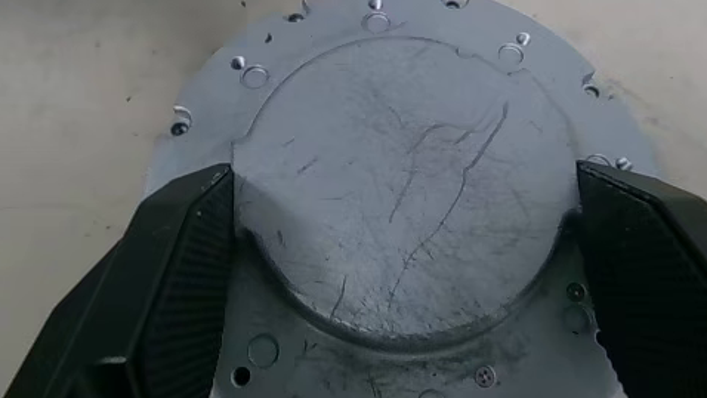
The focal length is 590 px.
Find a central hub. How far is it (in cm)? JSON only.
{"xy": [406, 169], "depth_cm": 9.7}
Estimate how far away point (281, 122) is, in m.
0.10
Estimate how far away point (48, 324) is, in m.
0.06
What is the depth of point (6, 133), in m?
0.15
